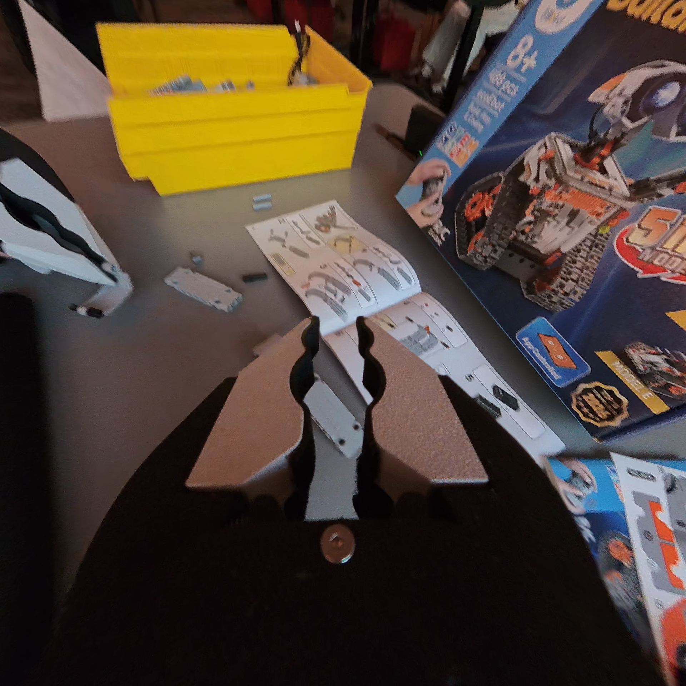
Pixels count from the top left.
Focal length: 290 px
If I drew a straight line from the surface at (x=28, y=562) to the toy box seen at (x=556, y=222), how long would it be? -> 40.9 cm
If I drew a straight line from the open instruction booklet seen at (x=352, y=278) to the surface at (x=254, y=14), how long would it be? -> 470.8 cm
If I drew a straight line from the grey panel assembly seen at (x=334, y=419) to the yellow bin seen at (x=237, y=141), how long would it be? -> 34.1 cm
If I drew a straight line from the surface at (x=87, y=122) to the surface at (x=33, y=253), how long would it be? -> 37.6 cm
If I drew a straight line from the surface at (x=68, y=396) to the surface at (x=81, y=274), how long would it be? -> 9.7 cm
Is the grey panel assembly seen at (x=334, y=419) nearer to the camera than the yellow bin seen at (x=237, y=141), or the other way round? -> The grey panel assembly
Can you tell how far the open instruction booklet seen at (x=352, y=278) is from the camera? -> 29.0 cm
